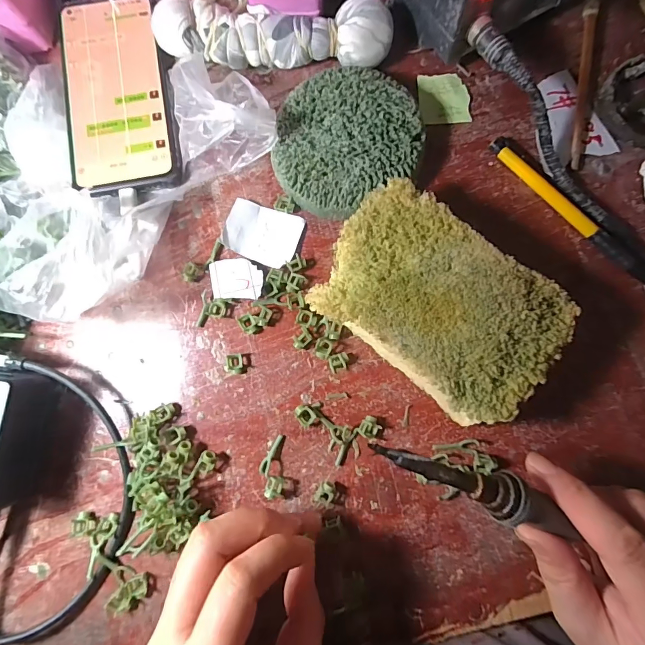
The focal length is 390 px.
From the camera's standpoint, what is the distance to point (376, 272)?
0.223 meters

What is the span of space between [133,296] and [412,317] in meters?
0.193

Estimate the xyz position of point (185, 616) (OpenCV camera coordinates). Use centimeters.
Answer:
(-6.0, 12.8, 17.4)

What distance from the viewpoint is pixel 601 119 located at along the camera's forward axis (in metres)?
0.261

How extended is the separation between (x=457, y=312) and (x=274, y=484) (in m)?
0.151

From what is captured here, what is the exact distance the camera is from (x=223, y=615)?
164 millimetres

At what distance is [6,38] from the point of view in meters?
0.281

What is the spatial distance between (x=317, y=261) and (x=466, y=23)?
17.8 cm

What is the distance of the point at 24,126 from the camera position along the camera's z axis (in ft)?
0.877

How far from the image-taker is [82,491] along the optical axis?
259mm

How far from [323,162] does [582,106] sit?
0.186 meters

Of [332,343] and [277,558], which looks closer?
[277,558]

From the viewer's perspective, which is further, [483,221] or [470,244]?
[483,221]

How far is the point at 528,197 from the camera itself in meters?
0.262

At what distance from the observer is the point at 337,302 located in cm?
22.7

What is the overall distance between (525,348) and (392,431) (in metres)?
0.095

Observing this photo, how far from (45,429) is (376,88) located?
1.051 ft

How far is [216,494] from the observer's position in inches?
9.98

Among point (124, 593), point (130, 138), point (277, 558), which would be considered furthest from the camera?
point (130, 138)

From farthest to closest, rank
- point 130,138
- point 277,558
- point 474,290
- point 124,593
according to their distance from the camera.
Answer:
point 130,138 > point 124,593 > point 474,290 > point 277,558

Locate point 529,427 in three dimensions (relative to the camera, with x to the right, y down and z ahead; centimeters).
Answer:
(13.1, 6.6, 24.7)

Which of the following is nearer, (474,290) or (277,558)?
(277,558)

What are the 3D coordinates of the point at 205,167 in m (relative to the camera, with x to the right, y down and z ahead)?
(-0.087, -0.115, 0.280)
